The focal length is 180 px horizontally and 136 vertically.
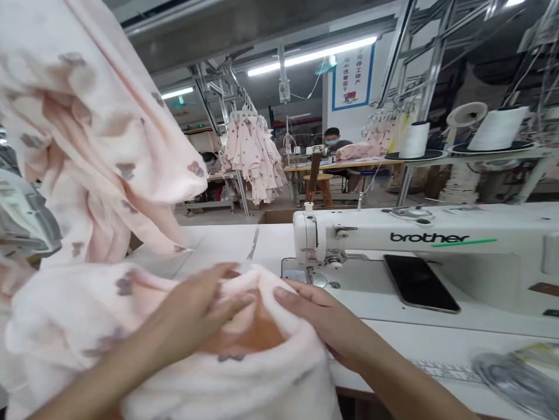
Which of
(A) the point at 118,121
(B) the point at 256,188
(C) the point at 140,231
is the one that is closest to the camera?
(A) the point at 118,121

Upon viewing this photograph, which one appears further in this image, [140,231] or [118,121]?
[140,231]

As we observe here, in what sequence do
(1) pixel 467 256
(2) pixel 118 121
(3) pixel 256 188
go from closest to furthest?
1. (2) pixel 118 121
2. (1) pixel 467 256
3. (3) pixel 256 188

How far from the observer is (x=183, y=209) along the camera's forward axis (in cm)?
241.7

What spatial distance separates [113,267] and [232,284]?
138 mm

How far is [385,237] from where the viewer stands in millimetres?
337

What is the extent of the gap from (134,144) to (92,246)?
0.307 m

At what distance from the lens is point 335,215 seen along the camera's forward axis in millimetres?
360

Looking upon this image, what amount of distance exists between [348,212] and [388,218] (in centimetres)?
5.8

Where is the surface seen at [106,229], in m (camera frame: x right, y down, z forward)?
(-0.368, 0.055, 0.316)

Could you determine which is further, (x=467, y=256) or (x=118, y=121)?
(x=467, y=256)

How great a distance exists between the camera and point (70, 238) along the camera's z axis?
288mm

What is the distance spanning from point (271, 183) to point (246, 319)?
6.340 feet

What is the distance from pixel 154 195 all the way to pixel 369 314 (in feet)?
1.633

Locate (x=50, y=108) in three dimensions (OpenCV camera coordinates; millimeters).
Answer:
(-362, -217, 207)

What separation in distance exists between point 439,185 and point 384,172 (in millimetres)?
830

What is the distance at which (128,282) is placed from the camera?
16.5cm

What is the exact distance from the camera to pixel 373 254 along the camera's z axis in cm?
55.8

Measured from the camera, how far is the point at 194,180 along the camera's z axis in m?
0.325

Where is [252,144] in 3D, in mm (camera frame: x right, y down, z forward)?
(-267, -851, 1733)

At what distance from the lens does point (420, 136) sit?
534mm

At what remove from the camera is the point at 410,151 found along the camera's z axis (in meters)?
0.565
